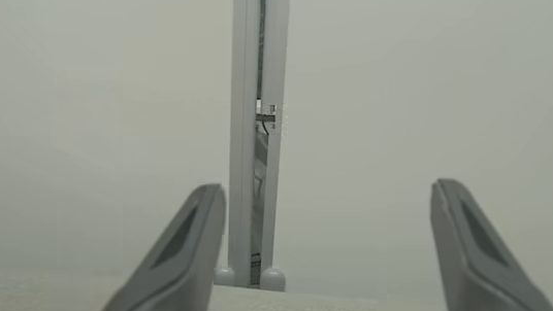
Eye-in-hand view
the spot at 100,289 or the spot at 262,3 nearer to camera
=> the spot at 100,289
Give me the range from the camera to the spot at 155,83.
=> 721 millimeters
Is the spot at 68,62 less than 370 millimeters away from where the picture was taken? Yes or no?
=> no
